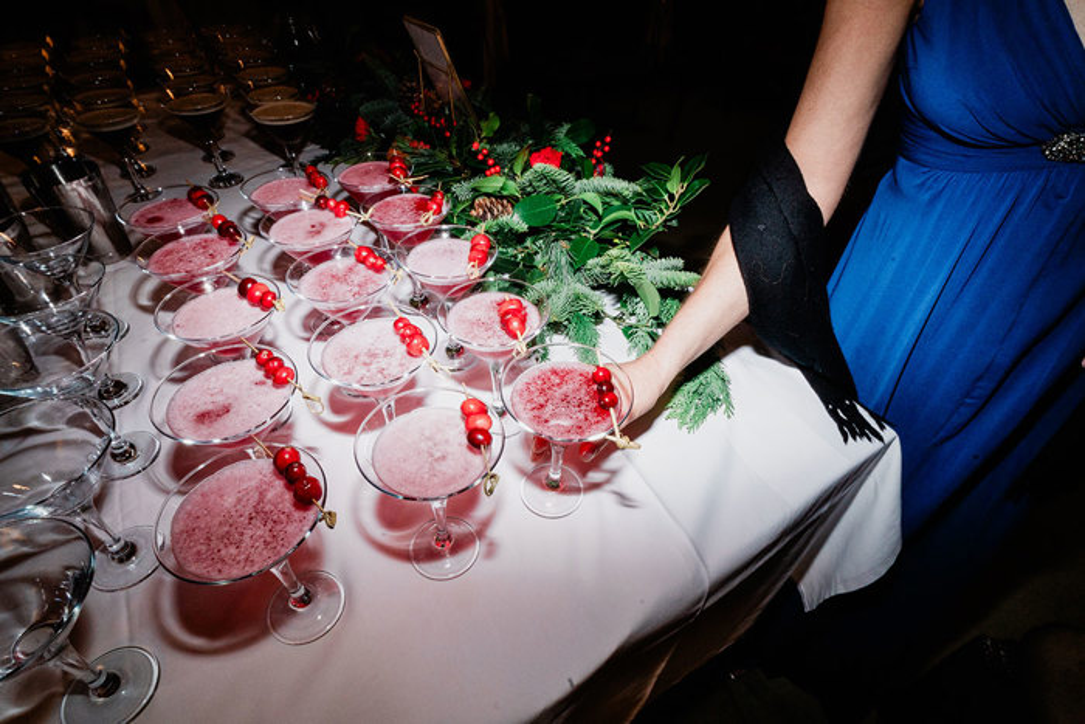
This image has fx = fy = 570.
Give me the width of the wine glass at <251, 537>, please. Approximately 12.5 cm.
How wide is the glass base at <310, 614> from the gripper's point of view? I'd put it at 6.4 cm.
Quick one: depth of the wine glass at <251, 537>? The camera is 42.5 cm from the wine glass at <251, 537>.
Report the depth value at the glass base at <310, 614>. 42.9 cm.
